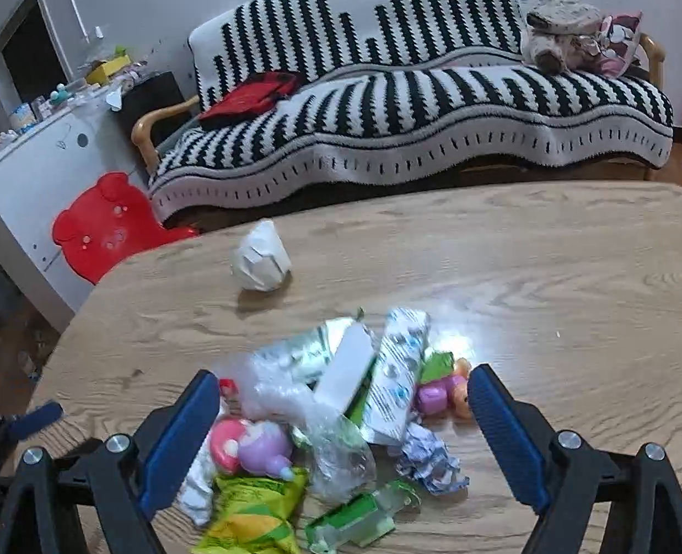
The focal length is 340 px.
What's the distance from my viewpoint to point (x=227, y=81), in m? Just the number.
1.161
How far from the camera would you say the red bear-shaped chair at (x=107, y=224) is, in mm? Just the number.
863
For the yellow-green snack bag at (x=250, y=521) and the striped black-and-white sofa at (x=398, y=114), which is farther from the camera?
striped black-and-white sofa
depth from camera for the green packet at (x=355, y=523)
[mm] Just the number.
171
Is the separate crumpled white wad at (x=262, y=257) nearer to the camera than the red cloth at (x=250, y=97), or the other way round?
separate crumpled white wad
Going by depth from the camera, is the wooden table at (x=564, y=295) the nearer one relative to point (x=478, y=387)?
no
